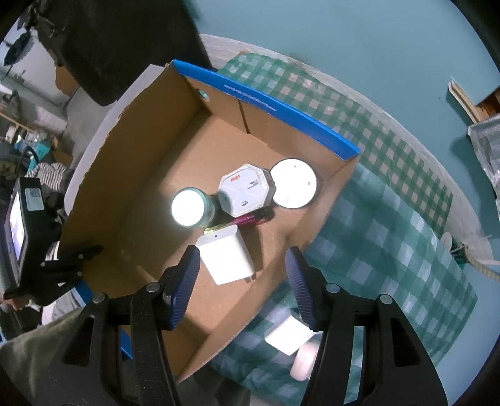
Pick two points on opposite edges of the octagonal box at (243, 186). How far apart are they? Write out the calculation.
Real size ~ 5.2 cm
Edge pixels: (237, 169), (253, 211)
Apparent size = sqrt((253 - 237)**2 + (211 - 169)**2) = 45 px
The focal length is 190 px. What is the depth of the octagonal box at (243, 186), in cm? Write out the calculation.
Distance = focal length * real size / apparent size = 190 * 5.2 / 45 = 22.0 cm
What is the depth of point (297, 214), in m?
0.240
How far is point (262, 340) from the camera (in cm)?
22.4
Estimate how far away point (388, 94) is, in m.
0.428
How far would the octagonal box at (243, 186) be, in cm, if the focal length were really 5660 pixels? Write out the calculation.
Distance = focal length * real size / apparent size = 5660 * 5.2 / 45 = 654.0 cm
